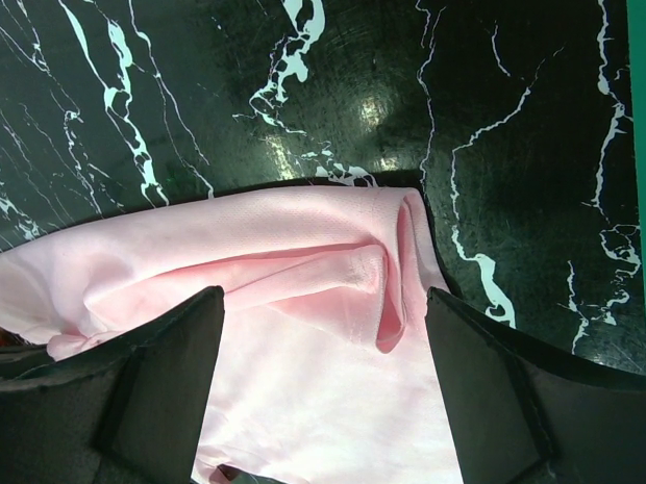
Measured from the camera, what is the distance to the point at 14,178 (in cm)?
33.0

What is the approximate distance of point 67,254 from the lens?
322 millimetres

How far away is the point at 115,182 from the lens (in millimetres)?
268

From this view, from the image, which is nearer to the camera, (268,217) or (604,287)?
(604,287)

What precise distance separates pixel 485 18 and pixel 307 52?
6.5 cm

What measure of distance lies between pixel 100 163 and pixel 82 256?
3.47 inches

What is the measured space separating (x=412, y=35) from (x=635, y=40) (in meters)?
0.06

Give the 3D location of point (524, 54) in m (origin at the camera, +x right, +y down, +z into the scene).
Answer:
(0.063, -0.058, 0.125)

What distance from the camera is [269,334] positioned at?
0.901ft

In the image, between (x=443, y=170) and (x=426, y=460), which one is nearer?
(x=443, y=170)

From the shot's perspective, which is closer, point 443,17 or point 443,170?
point 443,17

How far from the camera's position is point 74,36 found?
0.21m

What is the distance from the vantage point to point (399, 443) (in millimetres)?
275

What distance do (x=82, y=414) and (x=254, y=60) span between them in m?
0.15

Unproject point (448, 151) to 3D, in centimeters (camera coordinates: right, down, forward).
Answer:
(4.7, -3.4, 15.3)

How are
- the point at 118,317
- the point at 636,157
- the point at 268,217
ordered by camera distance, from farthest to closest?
the point at 118,317
the point at 268,217
the point at 636,157

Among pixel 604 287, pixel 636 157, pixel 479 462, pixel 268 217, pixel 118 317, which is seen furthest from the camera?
pixel 118 317

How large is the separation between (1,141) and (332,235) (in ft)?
0.92

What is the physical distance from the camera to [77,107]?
9.52 inches

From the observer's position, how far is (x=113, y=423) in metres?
0.07

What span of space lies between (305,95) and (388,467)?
0.27m

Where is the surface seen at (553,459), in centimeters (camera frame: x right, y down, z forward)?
(3.8, 3.6, 6.6)

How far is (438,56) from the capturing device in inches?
5.40
